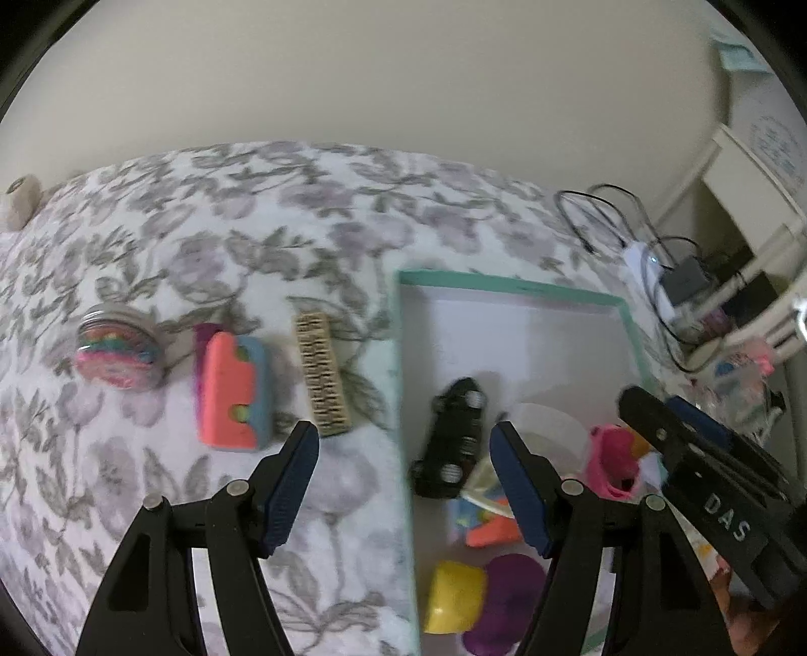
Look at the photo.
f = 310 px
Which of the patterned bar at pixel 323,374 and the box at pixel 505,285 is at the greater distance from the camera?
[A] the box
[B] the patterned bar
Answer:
[A] the box
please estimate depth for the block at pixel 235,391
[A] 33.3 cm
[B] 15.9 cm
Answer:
[B] 15.9 cm
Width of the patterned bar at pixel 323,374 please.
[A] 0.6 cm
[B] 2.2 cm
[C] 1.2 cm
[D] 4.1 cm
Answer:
[B] 2.2 cm
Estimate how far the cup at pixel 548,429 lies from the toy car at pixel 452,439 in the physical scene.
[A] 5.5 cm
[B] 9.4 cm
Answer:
[A] 5.5 cm
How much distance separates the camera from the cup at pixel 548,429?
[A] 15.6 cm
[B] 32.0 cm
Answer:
[A] 15.6 cm
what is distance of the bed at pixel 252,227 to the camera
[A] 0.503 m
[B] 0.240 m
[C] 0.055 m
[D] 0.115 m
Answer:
[B] 0.240 m
